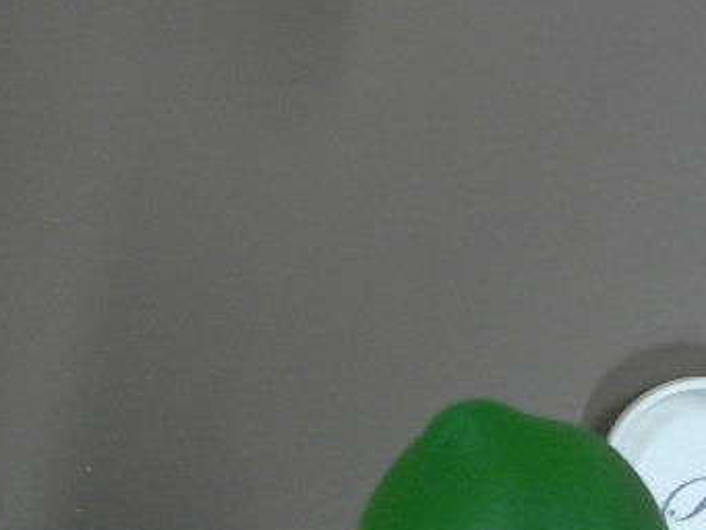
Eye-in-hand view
[INFO] the point at column 433, row 52 depth from viewpoint (cm): 31.6
[INFO] camera range to the point at column 700, row 98 (cm): 31.1
[INFO] distance from camera to the point at column 96, row 214 (cm): 33.6
[INFO] the point at column 495, row 166 z-depth (cm): 32.1
[INFO] the point at column 497, row 462 distance from viewpoint (cm): 14.9
[INFO] 3D distance between the point at column 208, row 193 and the point at column 433, row 52 (cm): 8.9
[INFO] 3D dist the point at column 495, row 166 to the point at column 73, row 7 (cm): 14.8
[INFO] distance from camera to the point at column 73, row 7 (cm): 32.3
